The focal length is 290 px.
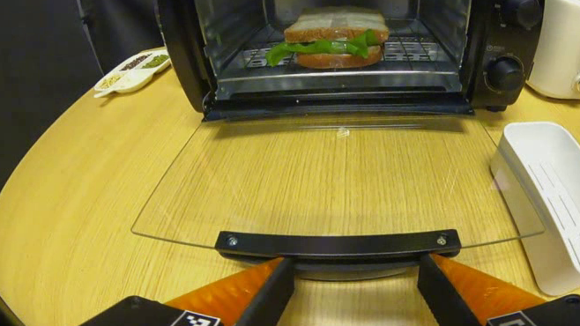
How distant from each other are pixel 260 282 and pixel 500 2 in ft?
0.874

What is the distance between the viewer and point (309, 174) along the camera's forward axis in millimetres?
230

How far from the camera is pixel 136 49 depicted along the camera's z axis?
0.687 metres

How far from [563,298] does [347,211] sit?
0.505 feet

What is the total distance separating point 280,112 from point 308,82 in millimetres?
46

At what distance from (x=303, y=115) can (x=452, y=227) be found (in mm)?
180

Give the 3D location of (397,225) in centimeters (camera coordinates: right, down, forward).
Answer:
(7.1, 5.0, 17.8)

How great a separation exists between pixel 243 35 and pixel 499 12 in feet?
0.958

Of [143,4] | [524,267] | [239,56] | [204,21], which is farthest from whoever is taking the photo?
[143,4]

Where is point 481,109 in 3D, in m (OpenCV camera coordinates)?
(0.201, -0.063, 0.243)

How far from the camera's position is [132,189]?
10.03 inches

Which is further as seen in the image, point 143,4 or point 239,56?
point 143,4

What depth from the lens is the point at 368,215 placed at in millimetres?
190

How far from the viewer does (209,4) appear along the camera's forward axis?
23.5 centimetres

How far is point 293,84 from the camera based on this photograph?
0.904 ft

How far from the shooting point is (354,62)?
254mm

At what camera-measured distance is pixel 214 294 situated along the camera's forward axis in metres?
0.107

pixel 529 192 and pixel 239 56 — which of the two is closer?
pixel 529 192

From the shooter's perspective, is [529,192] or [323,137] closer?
[529,192]

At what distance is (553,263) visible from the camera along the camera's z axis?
10.0cm

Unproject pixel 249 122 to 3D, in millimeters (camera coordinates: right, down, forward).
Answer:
(-45, -49, 299)

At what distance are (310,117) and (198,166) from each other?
0.126m

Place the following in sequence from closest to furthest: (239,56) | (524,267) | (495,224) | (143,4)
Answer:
(524,267) → (495,224) → (239,56) → (143,4)
